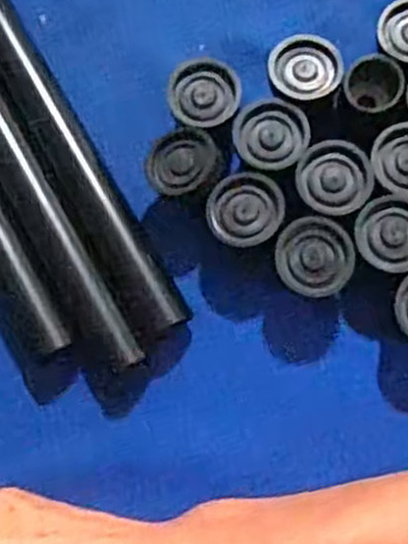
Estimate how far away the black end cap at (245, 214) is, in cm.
36.1
